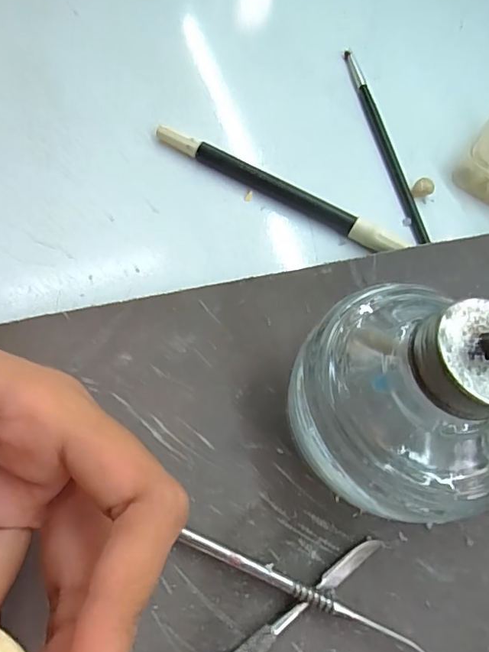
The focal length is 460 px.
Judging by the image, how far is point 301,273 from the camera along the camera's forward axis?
0.20 m

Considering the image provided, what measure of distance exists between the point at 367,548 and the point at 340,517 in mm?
12

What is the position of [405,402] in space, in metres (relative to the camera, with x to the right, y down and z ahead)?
(0.045, 0.021, 0.135)

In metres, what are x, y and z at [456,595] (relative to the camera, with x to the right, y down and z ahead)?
(0.069, 0.087, 0.163)

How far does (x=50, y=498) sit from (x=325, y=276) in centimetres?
13.1

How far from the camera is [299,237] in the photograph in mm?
215

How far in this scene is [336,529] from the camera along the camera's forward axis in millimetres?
168

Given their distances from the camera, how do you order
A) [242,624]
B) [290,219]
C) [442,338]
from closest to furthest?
[442,338]
[242,624]
[290,219]

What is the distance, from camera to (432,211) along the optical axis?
232mm

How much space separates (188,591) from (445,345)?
0.366 ft

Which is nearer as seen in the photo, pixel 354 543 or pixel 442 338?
pixel 442 338

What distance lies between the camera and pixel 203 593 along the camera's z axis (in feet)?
0.51

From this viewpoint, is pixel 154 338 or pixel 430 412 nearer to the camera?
pixel 430 412

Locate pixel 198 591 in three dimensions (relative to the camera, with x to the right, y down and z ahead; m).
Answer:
(-0.015, 0.084, 0.157)

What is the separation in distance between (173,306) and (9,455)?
85 millimetres

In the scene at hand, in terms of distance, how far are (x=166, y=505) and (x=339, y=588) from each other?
8.3cm

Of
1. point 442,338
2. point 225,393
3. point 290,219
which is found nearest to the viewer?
point 442,338

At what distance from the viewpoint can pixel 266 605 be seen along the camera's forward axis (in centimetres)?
15.7

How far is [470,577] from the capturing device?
0.545 ft

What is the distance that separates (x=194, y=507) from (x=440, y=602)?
0.280 ft

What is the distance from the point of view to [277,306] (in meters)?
0.20

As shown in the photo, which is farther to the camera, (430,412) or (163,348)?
(163,348)

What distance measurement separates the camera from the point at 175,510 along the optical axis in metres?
0.11
